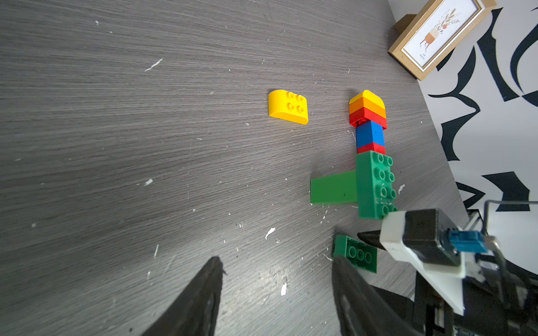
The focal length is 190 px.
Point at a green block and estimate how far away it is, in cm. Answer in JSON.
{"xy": [333, 188], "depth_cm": 22.7}
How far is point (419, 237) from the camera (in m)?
0.143
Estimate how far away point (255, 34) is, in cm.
28.1
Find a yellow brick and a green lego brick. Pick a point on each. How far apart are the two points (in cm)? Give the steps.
Yellow brick: at (288, 109), depth ≈ 25.0 cm
Green lego brick: at (361, 253), depth ≈ 25.4 cm
Offset in the image plane ≈ 20.7 cm
Depth offset = 25.4 − 25.0 = 0.4 cm
Total distance = √(offset in the image plane² + depth offset²) = √(20.7² + 0.4²) = 20.7 cm
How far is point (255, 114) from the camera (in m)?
0.246
